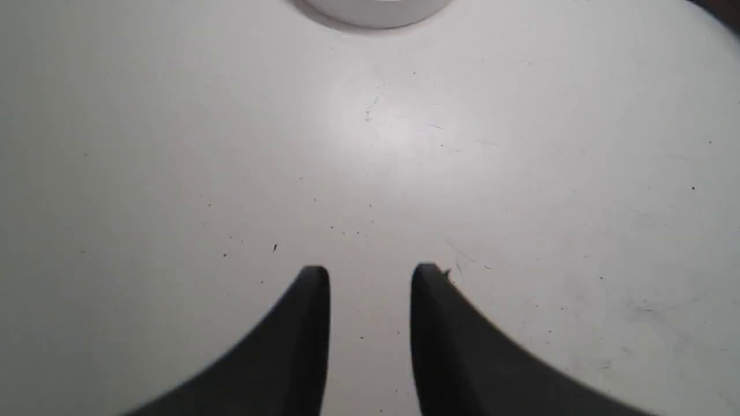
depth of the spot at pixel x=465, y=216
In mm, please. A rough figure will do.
Around 332 millimeters.
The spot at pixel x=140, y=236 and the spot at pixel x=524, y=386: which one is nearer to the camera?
The spot at pixel x=524, y=386.
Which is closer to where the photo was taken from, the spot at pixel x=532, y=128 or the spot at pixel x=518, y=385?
The spot at pixel x=518, y=385.
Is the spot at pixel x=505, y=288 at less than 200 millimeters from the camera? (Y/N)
N.
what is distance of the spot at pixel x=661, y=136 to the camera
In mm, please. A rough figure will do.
Around 365 millimeters.
